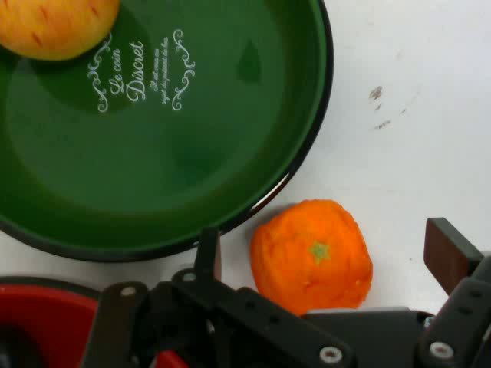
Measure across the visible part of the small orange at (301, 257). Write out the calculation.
Physical span: about 5.5 cm
Opposite edges: (250, 264), (366, 249)
Span in pixels = sqrt((366 - 250)^2 + (264 - 249)^2) = 117 px
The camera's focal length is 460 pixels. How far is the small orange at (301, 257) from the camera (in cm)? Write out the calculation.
Distance from the camera = focal length * physical span / span in pixels = 460 * 5.5 / 117 = 21.6 cm
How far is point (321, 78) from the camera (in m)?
0.245
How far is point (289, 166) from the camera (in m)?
0.234
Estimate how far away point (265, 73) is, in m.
0.271
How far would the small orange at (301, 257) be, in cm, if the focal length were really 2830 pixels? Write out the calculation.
Distance from the camera = focal length * physical span / span in pixels = 2830 * 5.5 / 117 = 133.0 cm
